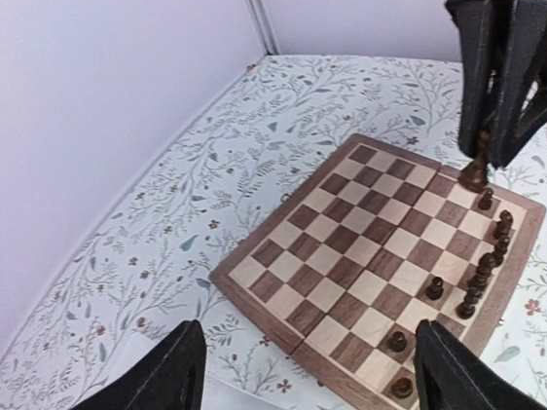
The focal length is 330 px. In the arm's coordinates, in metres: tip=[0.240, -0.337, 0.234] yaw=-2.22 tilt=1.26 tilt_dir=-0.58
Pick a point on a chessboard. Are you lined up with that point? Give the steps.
Chessboard: at (332, 276)
Where the gripper would land if lowered straight down: (365, 407)
Error right in the image ≈ -0.022 m
Error up in the image ≈ 0.133 m
Image right, in the arm's axes = (cos(yaw), sin(yaw)) = (cos(-2.22), sin(-2.22)) = (-0.605, -0.797)
Image up, in the arm's axes = (-sin(yaw), cos(yaw)) = (0.797, -0.605)
Move = error right × image right + error up × image up = -0.022 × (-0.605, -0.797) + 0.133 × (0.797, -0.605) = (0.119, -0.063) m
New position = tip + move = (0.240, -0.337) + (0.119, -0.063) = (0.359, -0.400) m
Distance to move = √(0.119² + (-0.063)²) = 0.135 m
Lined up (within 0.02 m)? 0.135 ≥ 0.02, so no
